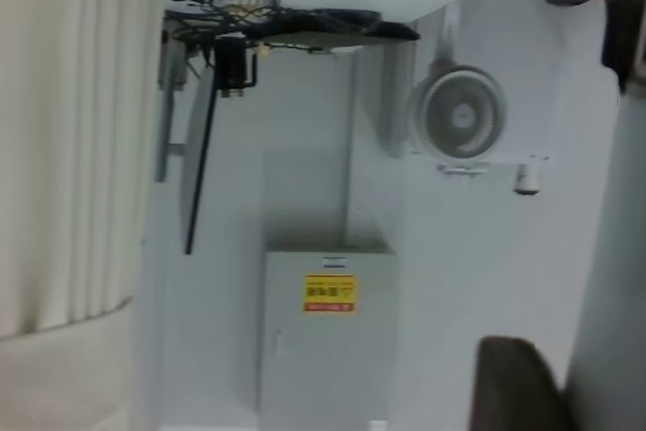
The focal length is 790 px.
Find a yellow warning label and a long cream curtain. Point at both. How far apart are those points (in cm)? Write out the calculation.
Yellow warning label: at (329, 293), depth ≈ 212.6 cm
Long cream curtain: at (37, 183), depth ≈ 61.9 cm
Offset across the image ≈ 44.8 cm
Depth offset = 212.6 - 61.9 = 150.7 cm
Straight-line distance = √(offset across the image² + depth offset²) = √(44.8² + 150.7²) = 157.2 cm
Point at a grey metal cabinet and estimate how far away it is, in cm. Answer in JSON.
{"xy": [326, 341], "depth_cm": 214.3}
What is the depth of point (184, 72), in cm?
149.4
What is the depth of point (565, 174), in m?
2.112
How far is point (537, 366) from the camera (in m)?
0.112
